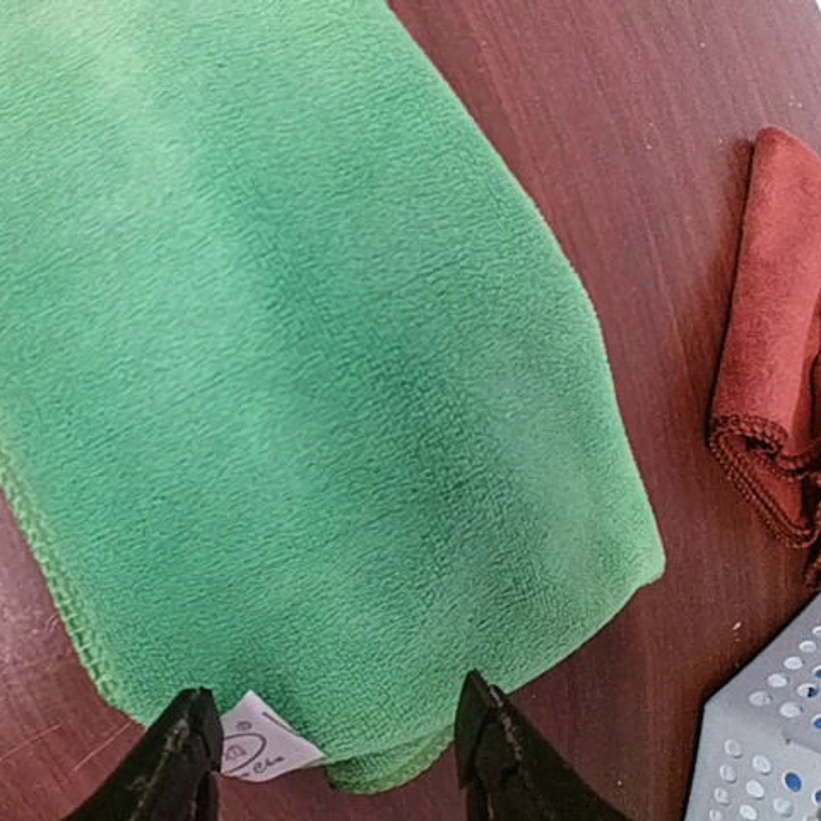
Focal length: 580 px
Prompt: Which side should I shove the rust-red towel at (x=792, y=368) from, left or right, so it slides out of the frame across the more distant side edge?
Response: right

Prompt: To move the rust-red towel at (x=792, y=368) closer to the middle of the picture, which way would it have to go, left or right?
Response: left

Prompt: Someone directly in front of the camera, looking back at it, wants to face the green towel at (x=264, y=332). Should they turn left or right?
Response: right

